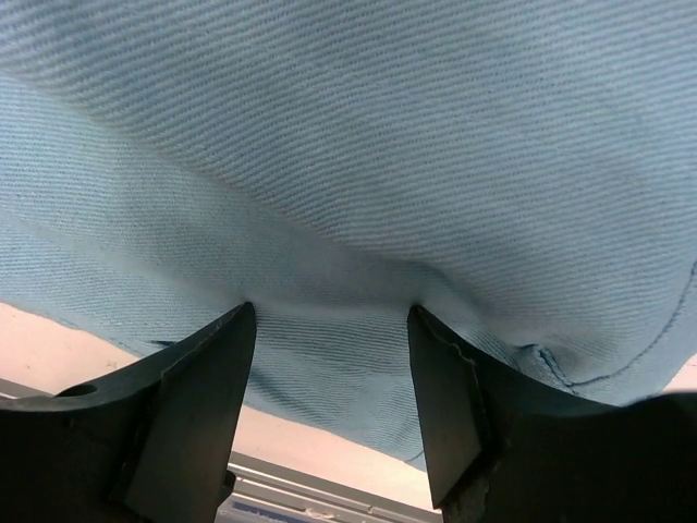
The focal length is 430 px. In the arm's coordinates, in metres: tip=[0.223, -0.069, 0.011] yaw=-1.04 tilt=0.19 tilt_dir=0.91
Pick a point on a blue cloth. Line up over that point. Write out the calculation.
Blue cloth: pixel (334, 163)
Where the gripper would land: (331, 312)
Error right in the picture ≈ 0.004 m
Error up in the picture ≈ 0.062 m
Picture right, in the arm's axes = (cos(yaw), sin(yaw)) = (cos(-1.04), sin(-1.04)) = (0.506, -0.862)
Picture up, in the arm's axes = (-sin(yaw), cos(yaw)) = (0.862, 0.506)
Move = error right × picture right + error up × picture up = 0.004 × (0.506, -0.862) + 0.062 × (0.862, 0.506) = (0.055, 0.028) m
Goal = tip + move = (0.223, -0.069) + (0.055, 0.028) = (0.278, -0.041) m
Length of the move = √(0.055² + 0.028²) = 0.062 m
Lined up before the move (within 0.02 m)? 0.062 ≥ 0.02, so no
